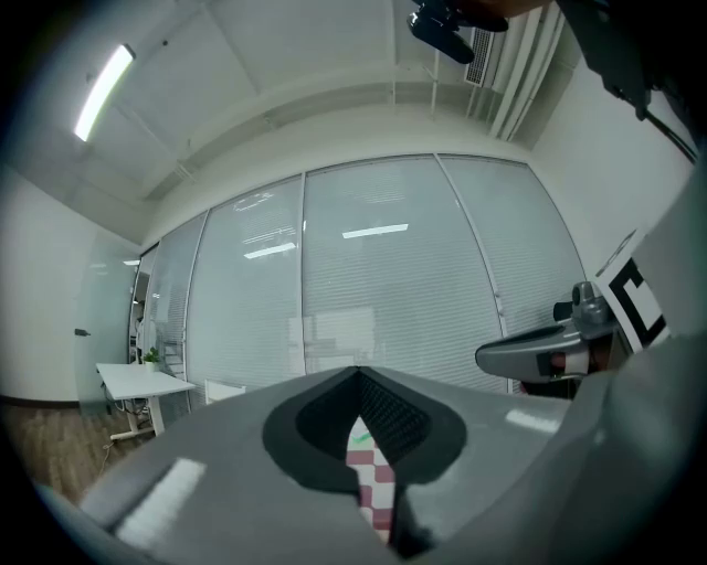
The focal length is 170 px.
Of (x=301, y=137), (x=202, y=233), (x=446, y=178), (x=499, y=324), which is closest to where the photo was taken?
(x=499, y=324)

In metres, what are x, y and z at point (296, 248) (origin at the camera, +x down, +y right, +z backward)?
(-0.208, -0.351, -0.967)

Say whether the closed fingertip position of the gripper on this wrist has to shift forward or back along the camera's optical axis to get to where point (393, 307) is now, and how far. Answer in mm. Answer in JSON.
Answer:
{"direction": "forward", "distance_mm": 694}

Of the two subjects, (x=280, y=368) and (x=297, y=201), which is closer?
(x=280, y=368)

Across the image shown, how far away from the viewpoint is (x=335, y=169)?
1116 millimetres

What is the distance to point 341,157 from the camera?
1143mm

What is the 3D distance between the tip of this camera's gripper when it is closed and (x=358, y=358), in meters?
0.724

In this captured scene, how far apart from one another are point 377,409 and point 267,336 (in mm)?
944

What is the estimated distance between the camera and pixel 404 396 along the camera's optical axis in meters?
0.064

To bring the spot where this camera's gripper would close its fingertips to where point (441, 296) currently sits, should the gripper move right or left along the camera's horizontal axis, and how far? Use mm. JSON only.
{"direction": "right", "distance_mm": 429}

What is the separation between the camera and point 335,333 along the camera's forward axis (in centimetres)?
81.0

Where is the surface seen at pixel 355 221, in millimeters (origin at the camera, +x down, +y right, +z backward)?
(-372, 3, -964)

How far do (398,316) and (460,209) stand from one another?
78.2cm

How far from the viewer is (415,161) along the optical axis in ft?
3.436

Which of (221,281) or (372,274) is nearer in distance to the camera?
(372,274)

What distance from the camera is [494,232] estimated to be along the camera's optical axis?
0.829 m

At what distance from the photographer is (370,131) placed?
120.6 cm

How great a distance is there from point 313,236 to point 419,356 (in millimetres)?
881

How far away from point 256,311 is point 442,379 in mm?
1058

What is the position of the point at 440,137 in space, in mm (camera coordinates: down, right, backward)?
(-1304, 762, -1106)

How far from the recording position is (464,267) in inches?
31.65

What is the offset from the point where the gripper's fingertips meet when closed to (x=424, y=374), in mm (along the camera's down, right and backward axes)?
(381, 323, -587)

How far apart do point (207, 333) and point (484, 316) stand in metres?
1.704

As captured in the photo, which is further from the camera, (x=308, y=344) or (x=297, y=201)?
(x=297, y=201)

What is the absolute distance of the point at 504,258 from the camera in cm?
78.0

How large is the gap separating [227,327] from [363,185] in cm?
129.5

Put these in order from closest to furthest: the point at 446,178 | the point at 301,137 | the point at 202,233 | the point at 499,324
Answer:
the point at 499,324, the point at 446,178, the point at 202,233, the point at 301,137
